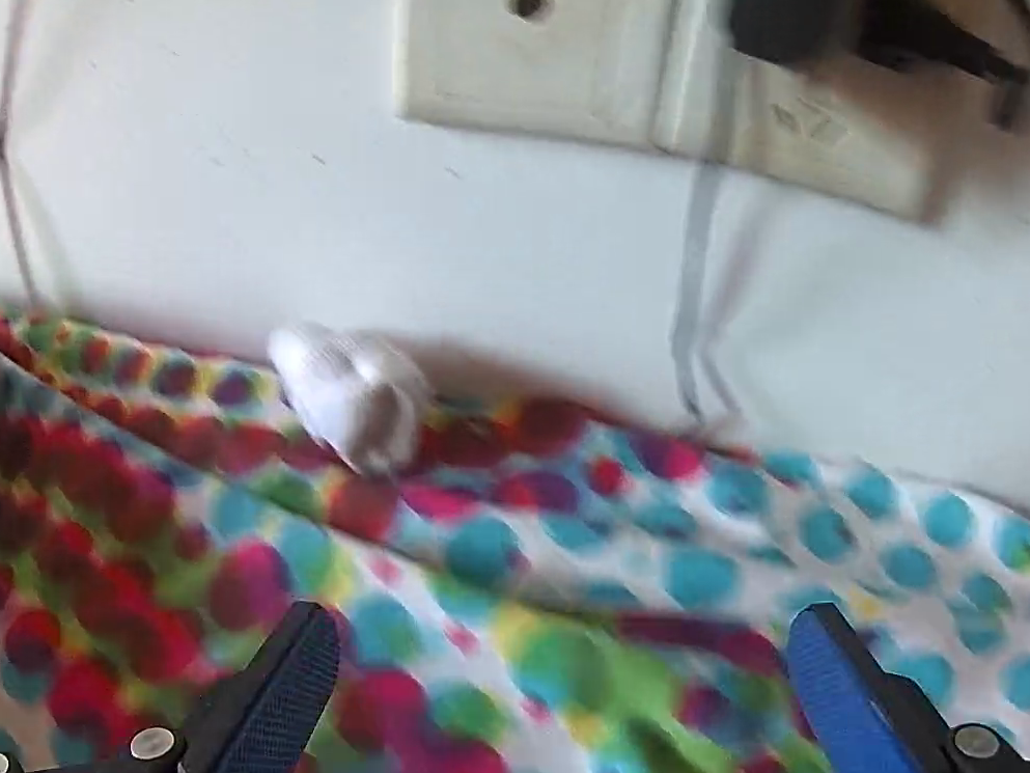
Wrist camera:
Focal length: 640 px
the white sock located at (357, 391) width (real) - 4.1 cm
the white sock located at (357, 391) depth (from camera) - 19.9 cm
